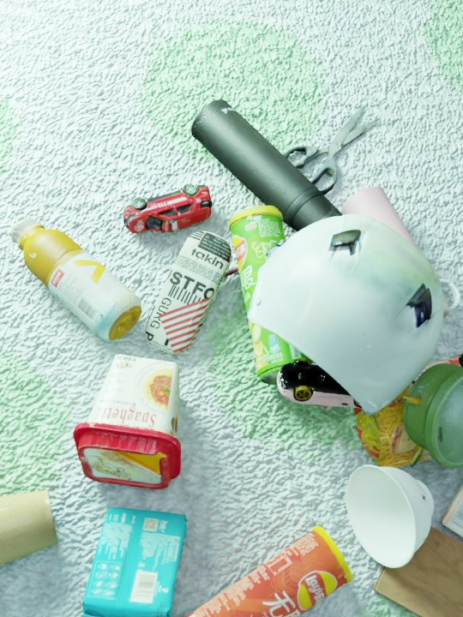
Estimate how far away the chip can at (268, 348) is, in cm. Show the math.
Opposite edges: (245, 209), (274, 383)
Physical span across the view ≈ 22.2 cm
Span in pixels = sqrt((274 - 245)^2 + (383 - 209)^2) = 176 px
Focal length ≈ 790 px
Distance = focal length * physical span / span in pixels = 790 * 22.2 / 176 = 99.6 cm
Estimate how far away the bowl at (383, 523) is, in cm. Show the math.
Opposite edges: (388, 467), (389, 568)
Physical span across the view ≈ 11.6 cm
Span in pixels = sqrt((389 - 388)^2 + (568 - 467)^2) = 101 px
Distance = focal length * physical span / span in pixels = 790 * 11.6 / 101 = 90.7 cm
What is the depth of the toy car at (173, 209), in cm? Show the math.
Opposite edges: (124, 224), (211, 199)
Physical span across the view ≈ 11.9 cm
Span in pixels = sqrt((211 - 124)^2 + (224 - 199)^2) = 91 px
Distance = focal length * physical span / span in pixels = 790 * 11.9 / 91 = 103.3 cm
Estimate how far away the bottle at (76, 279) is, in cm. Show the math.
Opposite edges: (17, 224), (131, 328)
Physical span across the view ≈ 19.2 cm
Span in pixels = sqrt((131 - 17)^2 + (328 - 224)^2) = 154 px
Distance = focal length * physical span / span in pixels = 790 * 19.2 / 154 = 98.5 cm
